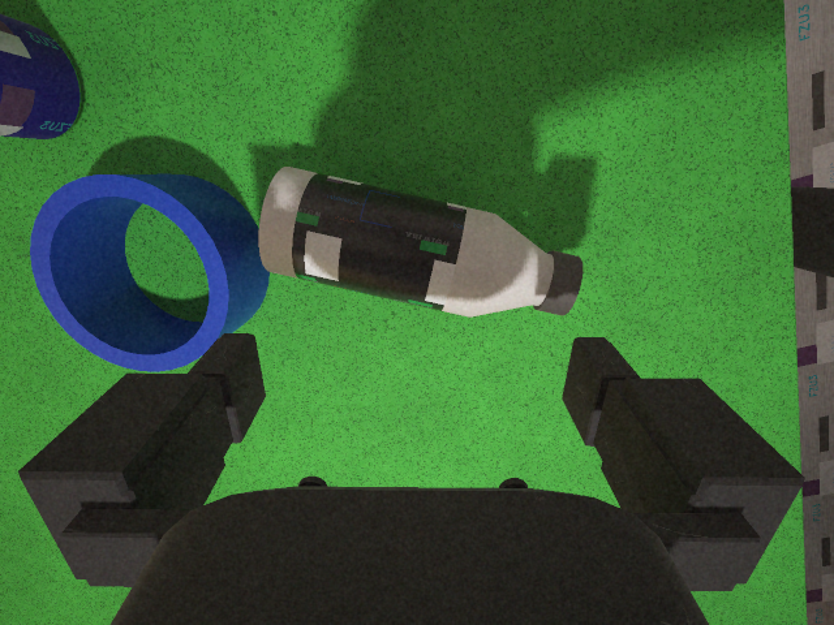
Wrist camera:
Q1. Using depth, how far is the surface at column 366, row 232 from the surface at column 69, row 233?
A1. ~0.146 meters.

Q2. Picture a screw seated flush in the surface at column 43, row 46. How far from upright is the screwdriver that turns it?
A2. ~90°.

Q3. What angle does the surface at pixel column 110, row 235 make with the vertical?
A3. ~0°.

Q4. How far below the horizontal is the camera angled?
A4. ~71°.

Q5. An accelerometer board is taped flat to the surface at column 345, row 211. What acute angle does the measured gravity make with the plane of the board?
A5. ~56°.

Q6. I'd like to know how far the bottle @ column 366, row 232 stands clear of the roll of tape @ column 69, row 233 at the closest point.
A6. ~0.014 meters.

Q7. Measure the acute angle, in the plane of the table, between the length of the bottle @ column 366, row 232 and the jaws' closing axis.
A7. ~12°.

